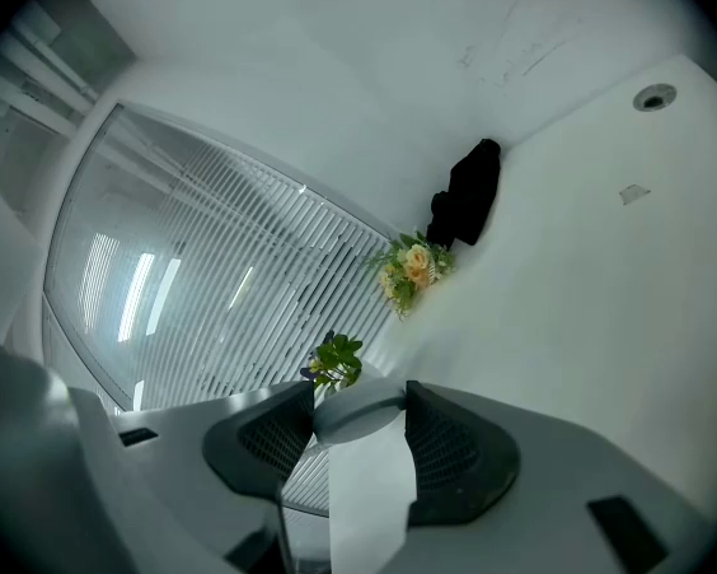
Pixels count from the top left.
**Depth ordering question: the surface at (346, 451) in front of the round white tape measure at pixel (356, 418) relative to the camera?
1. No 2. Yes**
1. No

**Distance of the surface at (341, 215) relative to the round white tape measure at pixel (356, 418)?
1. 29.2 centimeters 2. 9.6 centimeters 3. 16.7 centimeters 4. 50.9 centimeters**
4. 50.9 centimeters

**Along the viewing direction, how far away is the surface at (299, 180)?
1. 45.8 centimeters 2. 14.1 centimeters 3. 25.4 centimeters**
1. 45.8 centimeters

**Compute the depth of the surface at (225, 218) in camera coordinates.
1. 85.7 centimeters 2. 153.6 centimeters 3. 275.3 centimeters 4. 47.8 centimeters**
4. 47.8 centimeters

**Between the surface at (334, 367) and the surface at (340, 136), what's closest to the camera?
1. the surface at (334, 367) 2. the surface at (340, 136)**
1. the surface at (334, 367)

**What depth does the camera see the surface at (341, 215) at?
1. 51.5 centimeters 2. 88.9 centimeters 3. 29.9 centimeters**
1. 51.5 centimeters

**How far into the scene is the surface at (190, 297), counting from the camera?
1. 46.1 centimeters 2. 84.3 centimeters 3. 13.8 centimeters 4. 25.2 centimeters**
1. 46.1 centimeters

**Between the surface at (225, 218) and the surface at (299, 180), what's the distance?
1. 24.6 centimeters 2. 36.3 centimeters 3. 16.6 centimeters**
1. 24.6 centimeters

